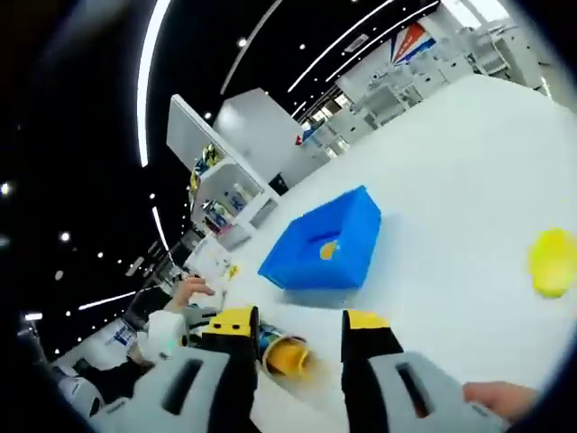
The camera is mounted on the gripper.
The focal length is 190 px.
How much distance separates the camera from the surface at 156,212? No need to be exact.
158in.
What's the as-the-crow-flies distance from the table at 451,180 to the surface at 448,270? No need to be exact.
7in.
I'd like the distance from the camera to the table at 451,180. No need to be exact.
9in.
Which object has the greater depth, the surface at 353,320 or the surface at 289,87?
The surface at 289,87.
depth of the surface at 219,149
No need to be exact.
50in.
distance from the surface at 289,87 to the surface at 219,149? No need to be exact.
176in.
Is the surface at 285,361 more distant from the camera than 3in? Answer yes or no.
Yes.
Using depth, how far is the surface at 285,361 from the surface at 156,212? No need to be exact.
211in.
